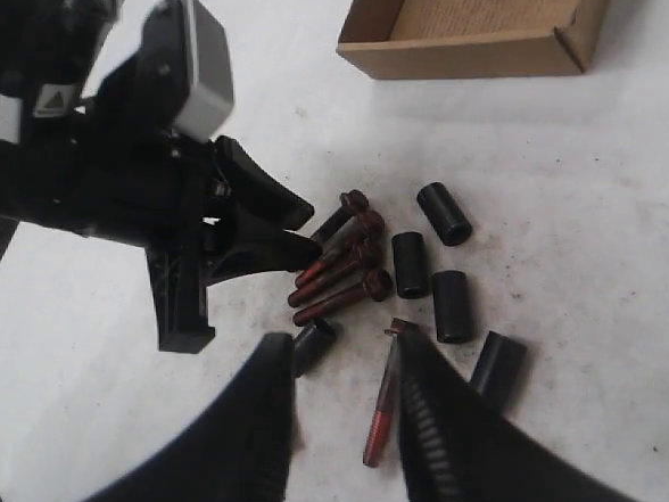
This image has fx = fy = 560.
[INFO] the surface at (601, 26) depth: 0.285 m.
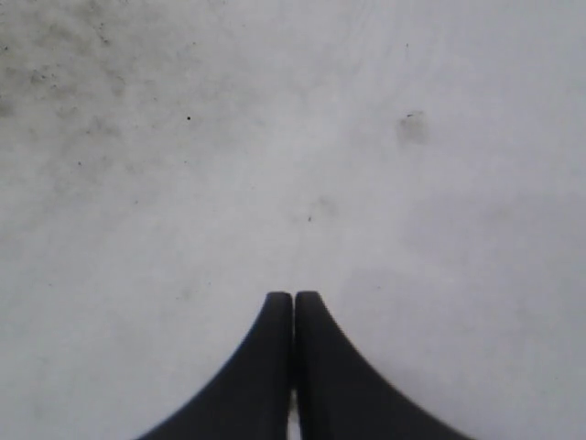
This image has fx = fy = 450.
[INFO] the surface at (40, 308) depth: 0.178 m.
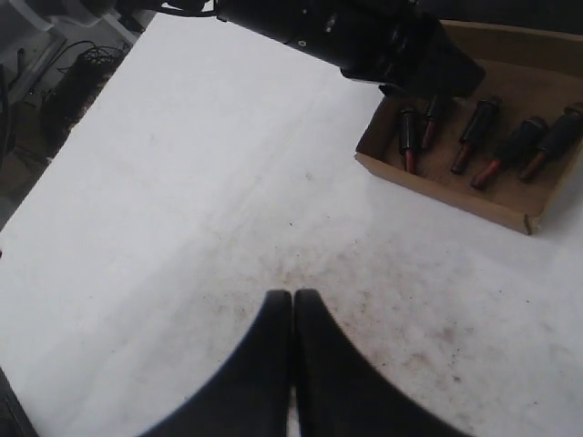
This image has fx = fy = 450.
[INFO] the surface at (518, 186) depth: 0.361 m.
